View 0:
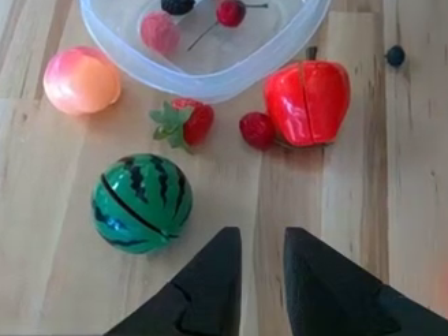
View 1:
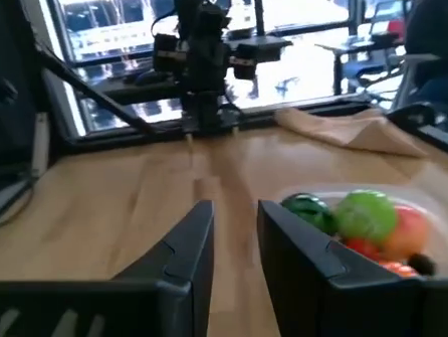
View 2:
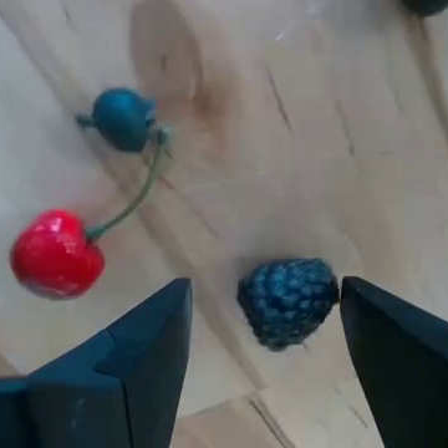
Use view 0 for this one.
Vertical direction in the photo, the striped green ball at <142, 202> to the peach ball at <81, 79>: up.
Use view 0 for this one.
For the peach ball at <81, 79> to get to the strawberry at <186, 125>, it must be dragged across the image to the right.
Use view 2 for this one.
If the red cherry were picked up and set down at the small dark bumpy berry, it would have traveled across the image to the right.
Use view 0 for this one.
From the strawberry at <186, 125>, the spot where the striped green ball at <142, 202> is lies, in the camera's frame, 1 inch to the left, 2 inches down and 2 inches back.
